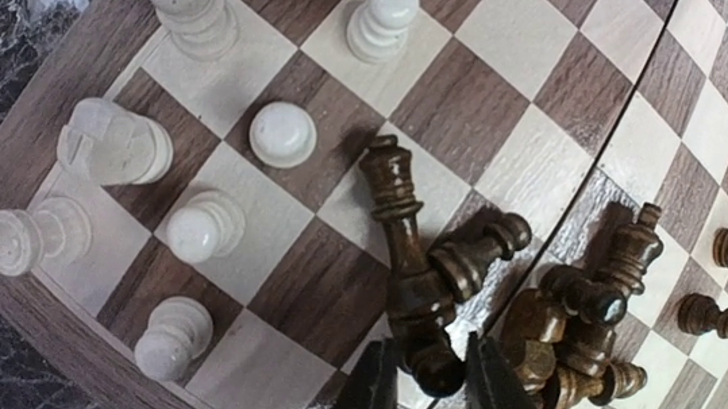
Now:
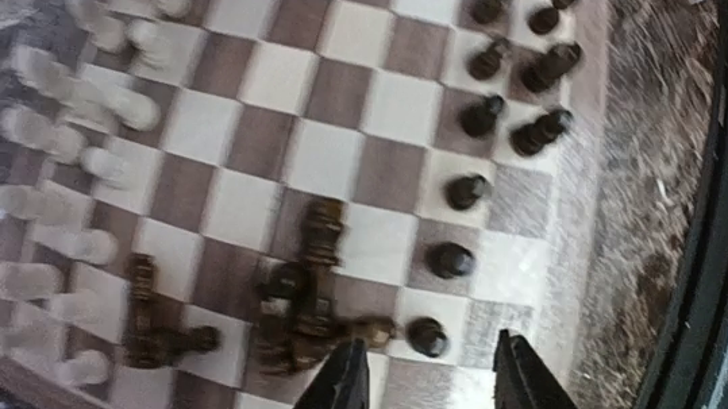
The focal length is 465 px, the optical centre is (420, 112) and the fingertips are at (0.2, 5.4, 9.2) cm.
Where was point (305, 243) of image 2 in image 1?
[608, 252]
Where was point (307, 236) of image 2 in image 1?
[615, 245]
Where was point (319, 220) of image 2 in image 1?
[643, 231]
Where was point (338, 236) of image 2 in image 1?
[654, 257]
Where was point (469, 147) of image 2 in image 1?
out of view
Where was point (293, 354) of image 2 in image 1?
[557, 392]
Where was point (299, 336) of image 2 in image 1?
[564, 370]
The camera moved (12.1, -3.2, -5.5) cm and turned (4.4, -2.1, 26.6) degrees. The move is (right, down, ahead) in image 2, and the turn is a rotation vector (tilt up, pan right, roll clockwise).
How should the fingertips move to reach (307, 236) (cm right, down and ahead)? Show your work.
Same point in image 1: (615, 245)
Lens distortion: large, but it has little effect on this depth
With the camera's turn undone = (615, 245) rotated by (-4.4, 2.1, -26.6) degrees = (687, 176)
Disparity in x = 687 - 307 = 380 px
Pixels from centre = 687 - 420 = 267 px
Depth = (focal length · move right - pixels from centre · move ahead) / disparity = (465 · 12.1 - 267 · (-5.5)) / 380 = (5626.5 - (-1468.5)) / 380 = 7095 / 380 = 18.7 cm
Right of the camera ≈ -4.8 cm
Down from the camera ≈ 5.2 cm
Offset = (right, down, depth) - fingertips = (-4.8, 5.2, 18.7) - (0.2, 5.4, 9.2) = (-5.0, -0.2, 9.5) cm
Between the fingers? no
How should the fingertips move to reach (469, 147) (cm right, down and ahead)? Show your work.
Same point in image 1: out of view, so can't triangulate
Depth ≈ 20.6 cm
Right of the camera = (x - centre x) · depth / focal length = (469 - 420) · 20.6 / 465 = 2.2 cm
Down from the camera = (y - centre y) · depth / focal length = (147 - 112) · 20.6 / 465 = 1.6 cm
Offset = (right, down, depth) - fingertips = (2.2, 1.6, 20.6) - (0.2, 5.4, 9.2) = (2.0, -3.8, 11.4) cm
Between the fingers? no
